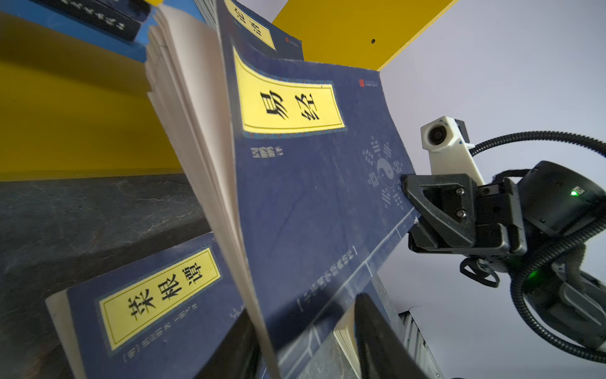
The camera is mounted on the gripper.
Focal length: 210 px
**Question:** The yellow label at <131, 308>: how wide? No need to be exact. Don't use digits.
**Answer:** Three centimetres

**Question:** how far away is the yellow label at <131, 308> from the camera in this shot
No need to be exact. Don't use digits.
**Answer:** Fifteen centimetres

